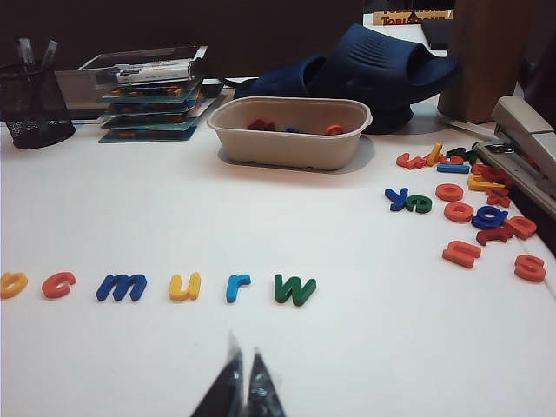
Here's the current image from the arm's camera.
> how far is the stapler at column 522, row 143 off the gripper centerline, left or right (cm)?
Right 23.5 centimeters
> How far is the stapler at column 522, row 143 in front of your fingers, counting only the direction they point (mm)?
304 millimeters
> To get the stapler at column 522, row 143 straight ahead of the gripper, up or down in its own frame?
Down
